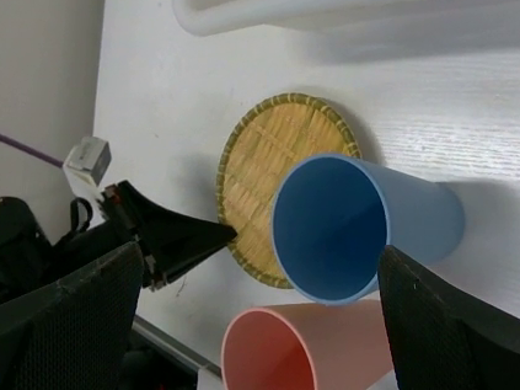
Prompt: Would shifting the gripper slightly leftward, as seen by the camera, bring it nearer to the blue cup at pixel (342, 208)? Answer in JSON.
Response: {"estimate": "no"}

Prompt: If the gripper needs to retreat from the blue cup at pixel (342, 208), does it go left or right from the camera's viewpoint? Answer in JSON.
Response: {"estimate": "left"}

